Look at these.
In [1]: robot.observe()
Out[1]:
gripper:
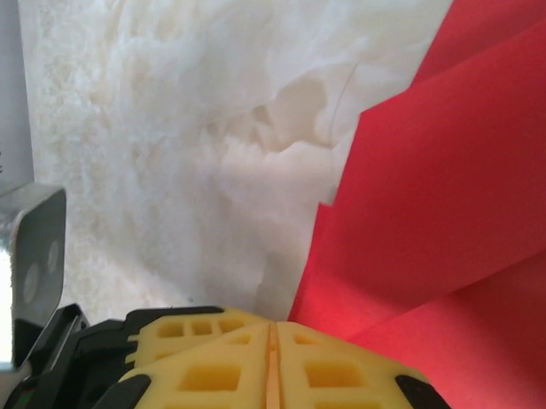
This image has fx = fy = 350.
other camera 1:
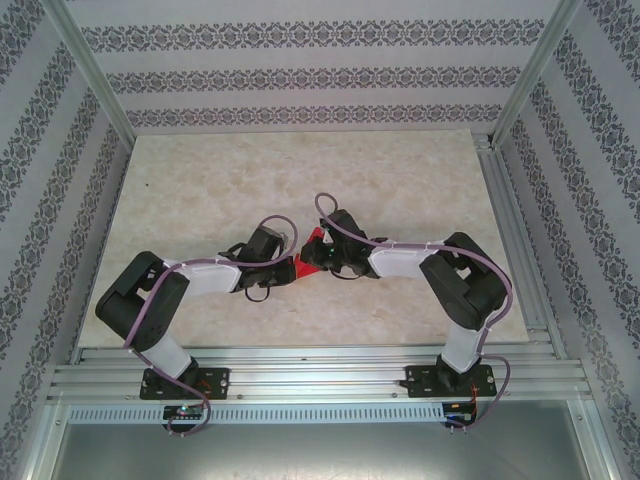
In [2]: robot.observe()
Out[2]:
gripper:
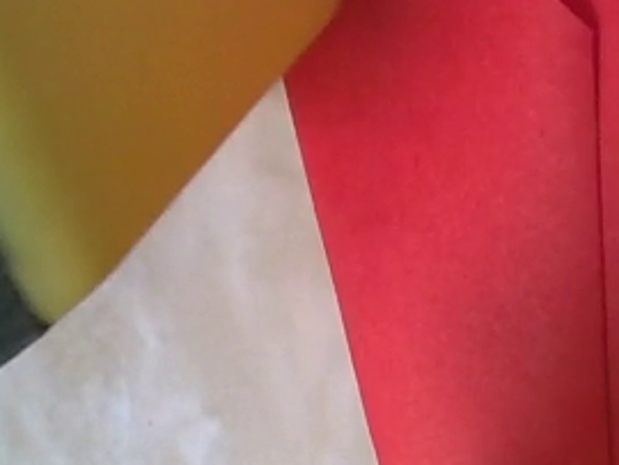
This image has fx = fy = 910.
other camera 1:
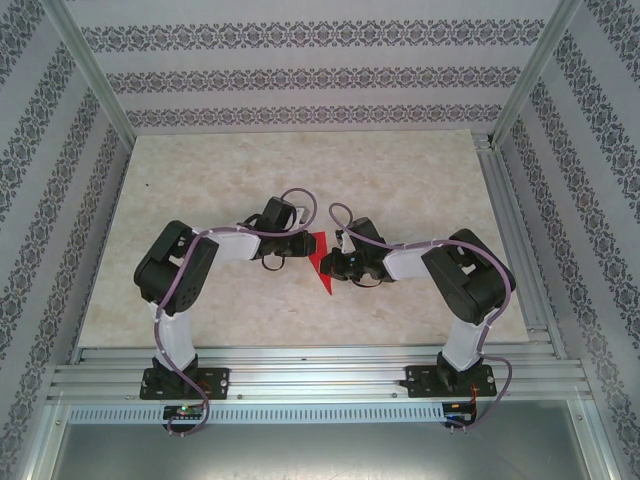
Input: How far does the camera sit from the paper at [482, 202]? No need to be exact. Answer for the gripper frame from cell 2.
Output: about 3 inches
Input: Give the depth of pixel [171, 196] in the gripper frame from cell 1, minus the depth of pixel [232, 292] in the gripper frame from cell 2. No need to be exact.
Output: 3 inches
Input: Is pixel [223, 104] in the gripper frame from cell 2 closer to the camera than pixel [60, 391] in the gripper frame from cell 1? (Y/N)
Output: Y
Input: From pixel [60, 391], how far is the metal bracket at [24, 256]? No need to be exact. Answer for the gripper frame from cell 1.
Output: about 2 inches
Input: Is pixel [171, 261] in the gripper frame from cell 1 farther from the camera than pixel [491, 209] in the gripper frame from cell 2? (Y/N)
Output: Y
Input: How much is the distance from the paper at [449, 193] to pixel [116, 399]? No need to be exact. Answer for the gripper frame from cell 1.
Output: about 4 inches
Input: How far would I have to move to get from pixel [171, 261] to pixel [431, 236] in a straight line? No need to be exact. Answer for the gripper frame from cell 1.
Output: about 6 inches
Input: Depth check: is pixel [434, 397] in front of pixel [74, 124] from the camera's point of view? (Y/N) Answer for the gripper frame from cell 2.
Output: N
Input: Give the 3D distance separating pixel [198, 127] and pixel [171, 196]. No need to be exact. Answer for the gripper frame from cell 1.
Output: about 2 inches
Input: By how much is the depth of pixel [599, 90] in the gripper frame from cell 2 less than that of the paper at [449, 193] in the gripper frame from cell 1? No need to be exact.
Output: 1 inch
